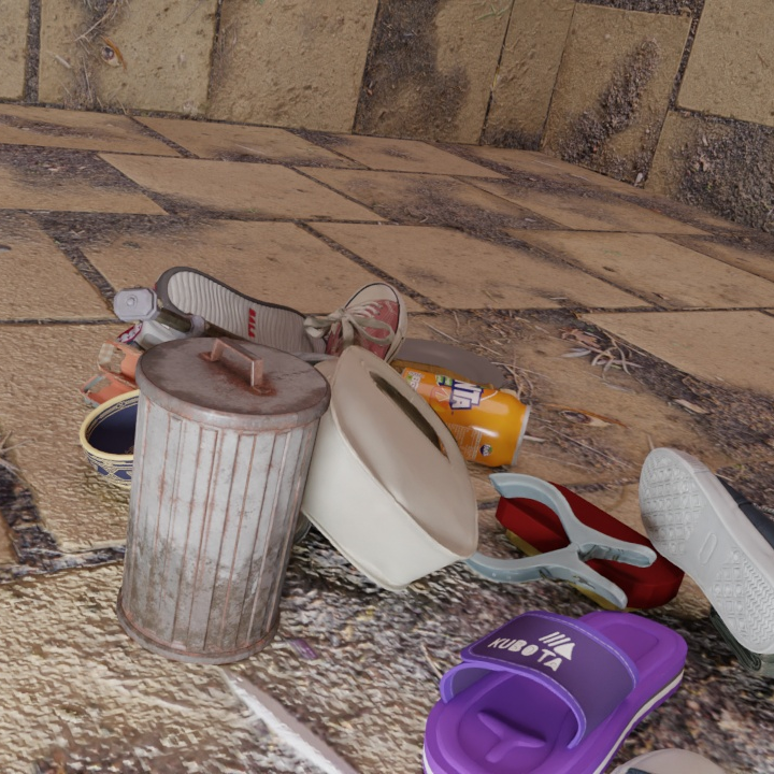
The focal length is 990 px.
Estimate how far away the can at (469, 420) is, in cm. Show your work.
Opposite edges: (403, 376), (529, 407)
True size parallel to the image plane ≈ 13.8 cm
Apparent size = √((529 − 403)² + (407 − 376)²) = 130 px
Distance = focal length × true size ÷ apparent size = 990 × 13.8 ÷ 130 = 105.1 cm
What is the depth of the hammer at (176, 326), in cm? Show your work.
Opposite edges: (116, 340), (331, 356)
True size parallel to the image plane ≈ 17.2 cm
Apparent size = √((331 − 116)² + (356 − 340)²) = 216 px
Distance = focal length × true size ÷ apparent size = 990 × 17.2 ÷ 216 = 78.8 cm
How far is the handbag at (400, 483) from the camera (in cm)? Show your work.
Opposite edges: (388, 363), (388, 589)
True size parallel to the image plane ≈ 19.0 cm
Apparent size = 589 − 363 = 226 px
Distance = focal length × true size ÷ apparent size = 990 × 19.0 ÷ 226 = 83.2 cm
